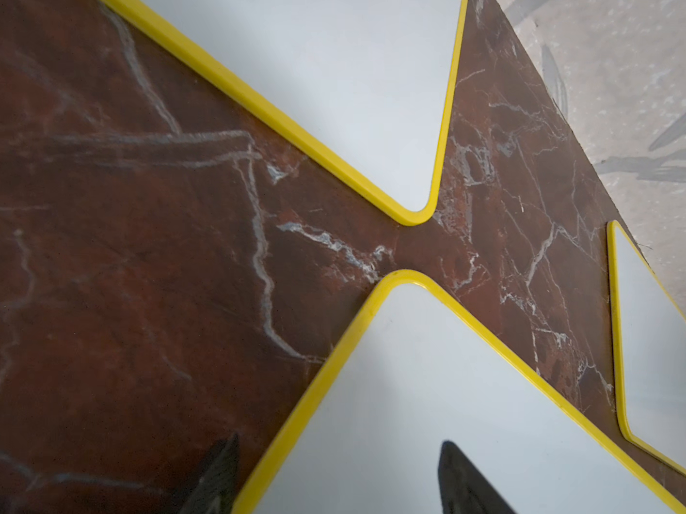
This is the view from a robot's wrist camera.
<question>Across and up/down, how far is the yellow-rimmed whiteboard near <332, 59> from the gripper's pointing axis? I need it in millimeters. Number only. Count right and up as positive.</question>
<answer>-1, 102</answer>
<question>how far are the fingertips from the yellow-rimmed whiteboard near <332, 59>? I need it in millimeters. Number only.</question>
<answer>150</answer>
